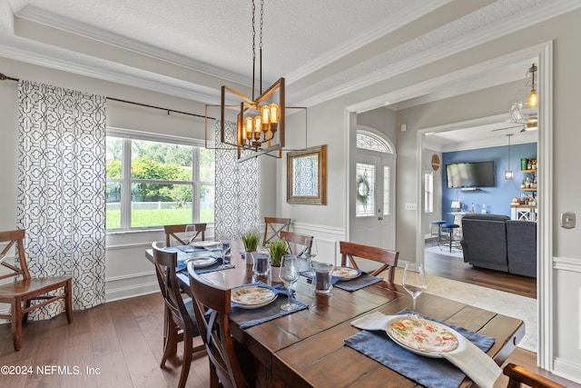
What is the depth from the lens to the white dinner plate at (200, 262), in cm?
218.6
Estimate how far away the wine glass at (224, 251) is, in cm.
223.2
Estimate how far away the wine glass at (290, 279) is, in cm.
137.0
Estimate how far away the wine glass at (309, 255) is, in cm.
187.2
